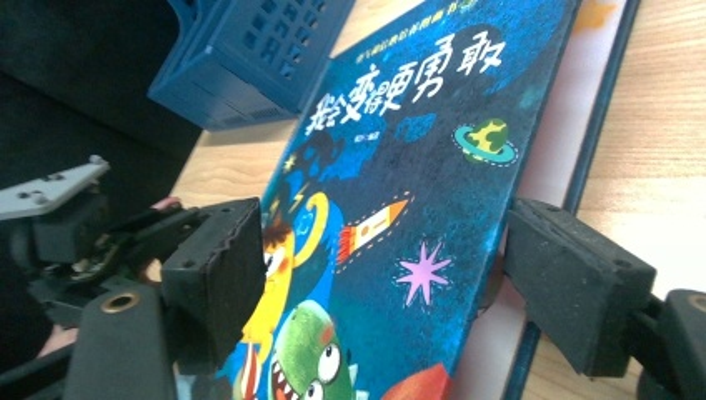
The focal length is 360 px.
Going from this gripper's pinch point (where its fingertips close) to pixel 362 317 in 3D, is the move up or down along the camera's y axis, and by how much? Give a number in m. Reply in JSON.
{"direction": "down", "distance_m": 0.034}

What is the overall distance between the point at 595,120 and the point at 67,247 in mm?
269

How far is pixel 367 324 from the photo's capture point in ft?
0.386

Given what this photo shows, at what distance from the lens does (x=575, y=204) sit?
0.122 m

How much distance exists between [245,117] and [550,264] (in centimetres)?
35.6

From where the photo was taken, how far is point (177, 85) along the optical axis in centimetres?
36.7

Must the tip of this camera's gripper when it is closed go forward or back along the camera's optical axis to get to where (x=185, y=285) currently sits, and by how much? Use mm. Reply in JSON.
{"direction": "back", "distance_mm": 45}

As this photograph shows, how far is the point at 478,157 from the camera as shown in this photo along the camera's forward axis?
0.117 metres

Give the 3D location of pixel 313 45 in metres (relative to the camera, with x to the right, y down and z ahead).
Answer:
(-0.035, -0.138, 0.324)

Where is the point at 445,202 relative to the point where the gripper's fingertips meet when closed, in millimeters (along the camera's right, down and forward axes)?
(22, -6, 6)

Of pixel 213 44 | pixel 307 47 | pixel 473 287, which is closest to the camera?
pixel 473 287

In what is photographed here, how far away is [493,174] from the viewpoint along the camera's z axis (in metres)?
0.103

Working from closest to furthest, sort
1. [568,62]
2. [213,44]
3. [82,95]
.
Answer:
1. [568,62]
2. [213,44]
3. [82,95]

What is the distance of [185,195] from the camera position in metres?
0.467

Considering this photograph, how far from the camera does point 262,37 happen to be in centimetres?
29.4

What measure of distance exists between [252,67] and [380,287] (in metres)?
0.234

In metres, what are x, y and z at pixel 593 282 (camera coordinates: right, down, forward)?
(0.044, 0.015, 0.065)

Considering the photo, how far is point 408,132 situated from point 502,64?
0.164 feet

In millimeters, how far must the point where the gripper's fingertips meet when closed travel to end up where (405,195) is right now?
39

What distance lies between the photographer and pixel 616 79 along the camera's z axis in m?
0.131

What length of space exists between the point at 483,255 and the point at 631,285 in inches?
1.30

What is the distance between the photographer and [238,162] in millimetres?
379

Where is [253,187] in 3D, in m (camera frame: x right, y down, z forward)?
(-0.088, -0.011, 0.322)

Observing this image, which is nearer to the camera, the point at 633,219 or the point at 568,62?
the point at 633,219

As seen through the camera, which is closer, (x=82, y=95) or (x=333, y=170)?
(x=333, y=170)

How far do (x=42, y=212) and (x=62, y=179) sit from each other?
0.029 m

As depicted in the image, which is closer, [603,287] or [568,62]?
[603,287]
